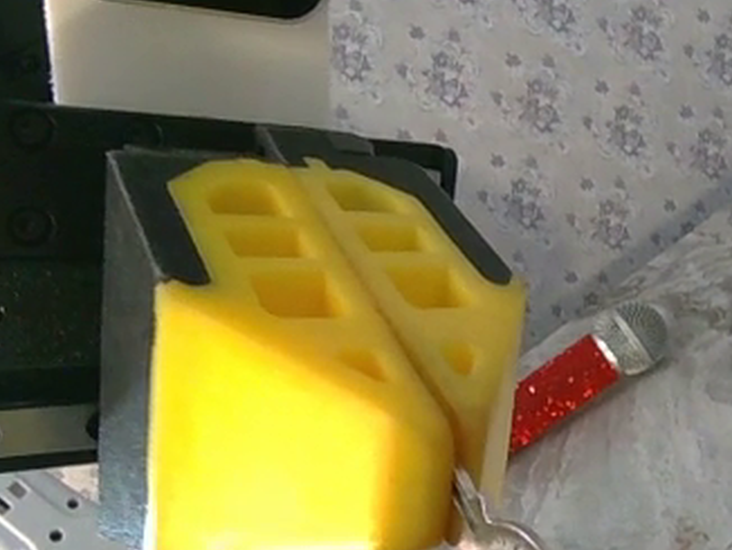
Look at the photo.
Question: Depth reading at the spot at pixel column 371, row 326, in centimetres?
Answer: 10.4cm

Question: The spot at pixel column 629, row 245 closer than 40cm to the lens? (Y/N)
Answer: N

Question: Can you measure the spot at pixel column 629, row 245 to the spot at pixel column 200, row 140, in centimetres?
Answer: 70.7cm

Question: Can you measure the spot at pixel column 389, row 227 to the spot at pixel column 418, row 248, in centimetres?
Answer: 0.5cm

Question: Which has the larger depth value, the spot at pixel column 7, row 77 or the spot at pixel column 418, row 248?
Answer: the spot at pixel column 7, row 77

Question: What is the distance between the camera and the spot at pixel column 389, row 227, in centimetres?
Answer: 12.8cm

